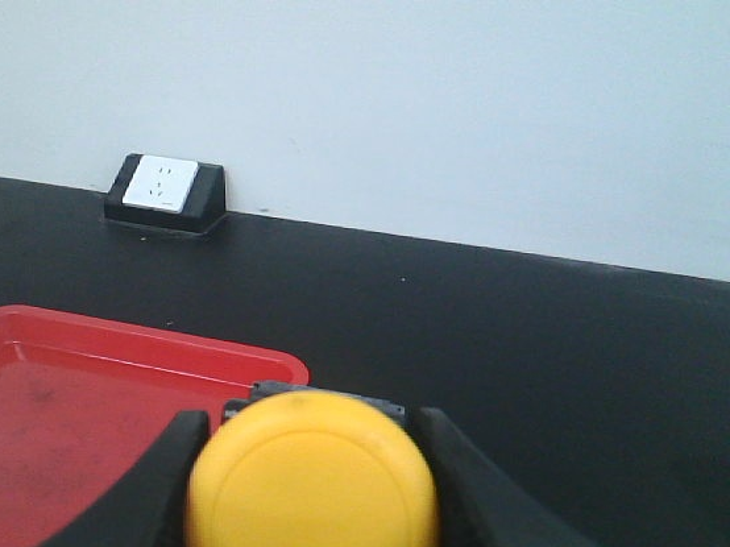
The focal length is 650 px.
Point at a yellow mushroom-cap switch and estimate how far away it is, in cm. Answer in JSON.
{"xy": [312, 514], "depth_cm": 9.4}
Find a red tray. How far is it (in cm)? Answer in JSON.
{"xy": [16, 421], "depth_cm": 55.1}
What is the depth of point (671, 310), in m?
0.757
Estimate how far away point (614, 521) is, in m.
0.487
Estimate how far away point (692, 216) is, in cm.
80.5
